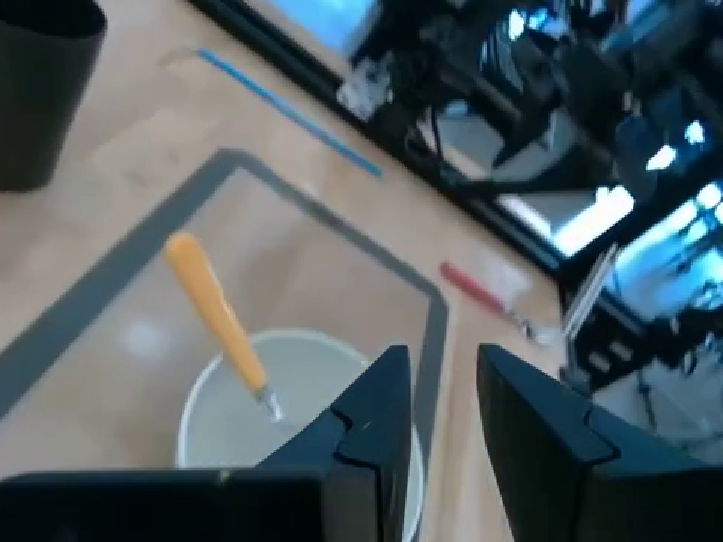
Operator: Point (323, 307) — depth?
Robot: Roughly 44.4 centimeters.
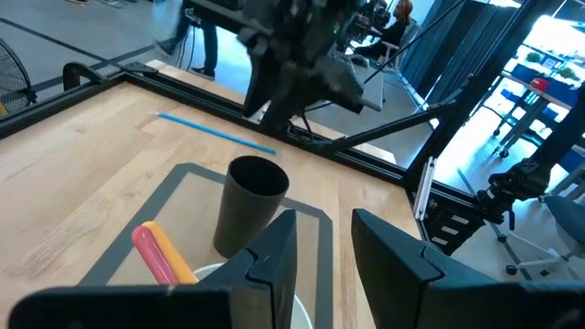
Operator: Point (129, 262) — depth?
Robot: Roughly 35.0 centimeters.
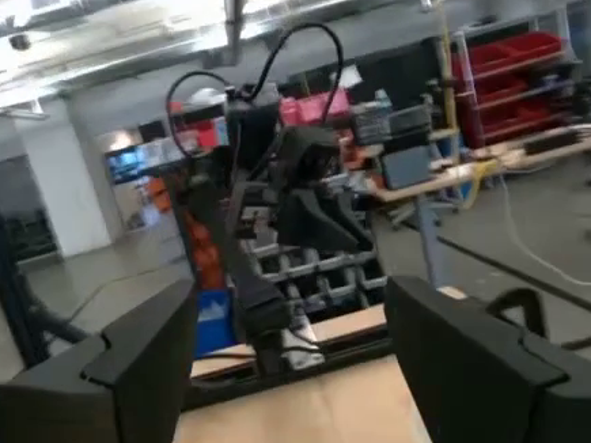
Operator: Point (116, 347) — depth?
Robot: Roughly 6.6 centimeters.
